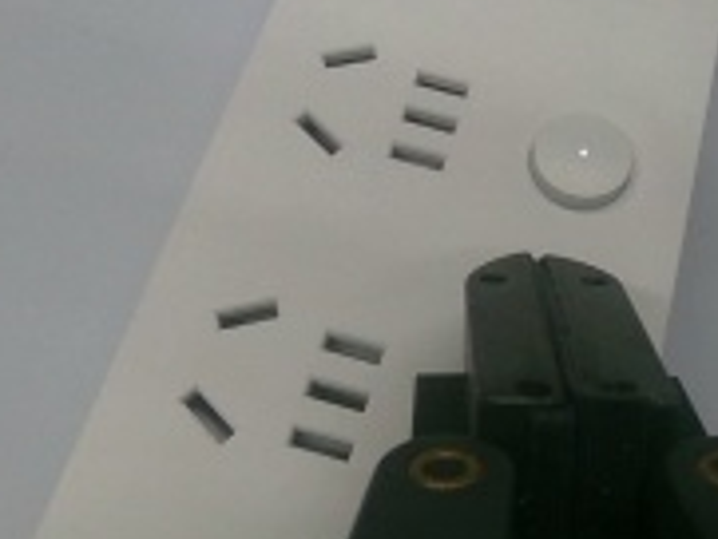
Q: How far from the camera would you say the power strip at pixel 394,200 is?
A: The z-distance from the camera to the power strip at pixel 394,200 is 118 mm.
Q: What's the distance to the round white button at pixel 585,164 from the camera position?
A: Seen from the camera, the round white button at pixel 585,164 lies at a depth of 117 mm.
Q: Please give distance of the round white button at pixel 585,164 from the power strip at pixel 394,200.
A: The distance from the round white button at pixel 585,164 to the power strip at pixel 394,200 is 27 mm.
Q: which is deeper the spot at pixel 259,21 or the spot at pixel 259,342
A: Of the spot at pixel 259,21 and the spot at pixel 259,342, the one farther from the camera is the spot at pixel 259,21.
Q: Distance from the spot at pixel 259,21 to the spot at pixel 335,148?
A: Straight-line distance, the spot at pixel 335,148 to the spot at pixel 259,21: 58 mm.
